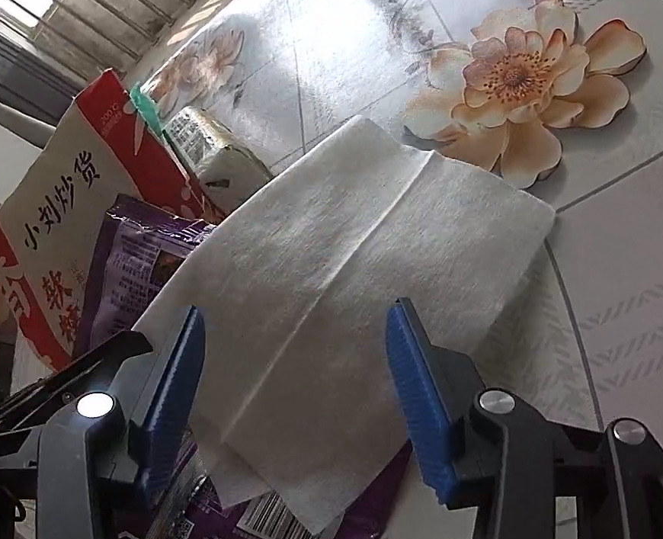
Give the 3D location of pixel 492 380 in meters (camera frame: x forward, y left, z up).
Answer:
(0.152, -0.055, -0.039)

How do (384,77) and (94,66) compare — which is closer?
(384,77)

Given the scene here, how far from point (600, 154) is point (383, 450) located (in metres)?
0.131

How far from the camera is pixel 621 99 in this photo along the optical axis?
14.8 cm

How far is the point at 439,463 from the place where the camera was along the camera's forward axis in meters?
0.075

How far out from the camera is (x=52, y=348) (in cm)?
26.2

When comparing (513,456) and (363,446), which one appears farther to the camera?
(363,446)

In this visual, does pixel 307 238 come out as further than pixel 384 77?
No

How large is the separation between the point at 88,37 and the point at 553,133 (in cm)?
273.5

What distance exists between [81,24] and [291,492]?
2725 millimetres

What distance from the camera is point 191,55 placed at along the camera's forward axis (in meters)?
0.412

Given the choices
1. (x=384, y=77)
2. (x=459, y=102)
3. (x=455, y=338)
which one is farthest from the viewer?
(x=384, y=77)

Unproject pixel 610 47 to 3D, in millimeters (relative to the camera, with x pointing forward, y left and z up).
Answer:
(155, -121, 87)

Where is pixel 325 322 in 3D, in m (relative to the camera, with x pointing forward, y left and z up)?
(0.154, 0.002, -0.017)

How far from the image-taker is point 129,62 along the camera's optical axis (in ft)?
7.678

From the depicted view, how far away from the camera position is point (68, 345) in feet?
0.846

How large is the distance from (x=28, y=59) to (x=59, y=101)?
25.4cm

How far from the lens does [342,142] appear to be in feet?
0.605

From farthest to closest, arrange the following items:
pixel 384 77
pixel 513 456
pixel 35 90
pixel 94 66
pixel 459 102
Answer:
1. pixel 94 66
2. pixel 35 90
3. pixel 384 77
4. pixel 459 102
5. pixel 513 456

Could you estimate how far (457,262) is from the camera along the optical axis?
15.1cm

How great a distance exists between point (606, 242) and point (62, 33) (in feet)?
9.202

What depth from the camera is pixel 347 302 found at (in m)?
0.152
